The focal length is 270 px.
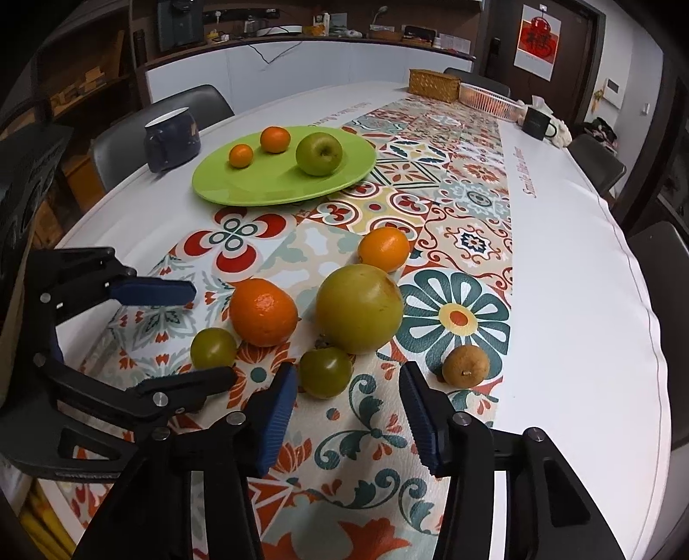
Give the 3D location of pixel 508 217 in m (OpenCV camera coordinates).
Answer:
(0.183, -0.091, 0.255)

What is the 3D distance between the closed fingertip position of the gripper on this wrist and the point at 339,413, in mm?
28

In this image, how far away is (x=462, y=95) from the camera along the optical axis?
0.68 meters

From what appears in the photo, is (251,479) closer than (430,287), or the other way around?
(251,479)

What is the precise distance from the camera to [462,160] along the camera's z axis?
0.34 m

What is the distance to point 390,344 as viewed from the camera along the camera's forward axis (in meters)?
0.16

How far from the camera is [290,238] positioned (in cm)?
21.3

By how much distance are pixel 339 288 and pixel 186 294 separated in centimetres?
10.3

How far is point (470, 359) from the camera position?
0.13 metres

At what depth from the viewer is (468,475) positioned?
5.0cm

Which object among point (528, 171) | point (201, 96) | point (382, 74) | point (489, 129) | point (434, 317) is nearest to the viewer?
point (434, 317)

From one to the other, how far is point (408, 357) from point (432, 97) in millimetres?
906

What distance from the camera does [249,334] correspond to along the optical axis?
0.13 meters

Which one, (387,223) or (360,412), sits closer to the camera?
(360,412)

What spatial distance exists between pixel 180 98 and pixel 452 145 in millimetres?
596

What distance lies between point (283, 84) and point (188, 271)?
141.5 centimetres

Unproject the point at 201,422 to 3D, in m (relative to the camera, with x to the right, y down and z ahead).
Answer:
(-0.085, 0.072, 0.124)

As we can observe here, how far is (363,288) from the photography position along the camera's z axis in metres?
0.13

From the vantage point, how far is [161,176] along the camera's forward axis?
302 millimetres

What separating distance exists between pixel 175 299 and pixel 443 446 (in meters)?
0.17

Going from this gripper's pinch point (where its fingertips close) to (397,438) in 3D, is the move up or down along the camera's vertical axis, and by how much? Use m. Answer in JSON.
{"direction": "down", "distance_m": 0.039}

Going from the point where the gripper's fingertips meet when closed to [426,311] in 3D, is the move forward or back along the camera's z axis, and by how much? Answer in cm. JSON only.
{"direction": "forward", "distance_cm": 4.7}

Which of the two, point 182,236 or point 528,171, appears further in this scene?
point 528,171

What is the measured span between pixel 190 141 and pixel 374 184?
29.6 cm

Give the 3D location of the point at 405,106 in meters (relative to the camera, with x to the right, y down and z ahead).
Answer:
(0.144, -0.481, 0.536)

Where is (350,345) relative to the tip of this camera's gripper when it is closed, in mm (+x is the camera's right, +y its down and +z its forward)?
(0, -12, 5)

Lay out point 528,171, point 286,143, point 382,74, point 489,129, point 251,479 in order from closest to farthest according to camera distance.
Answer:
point 251,479, point 286,143, point 528,171, point 489,129, point 382,74
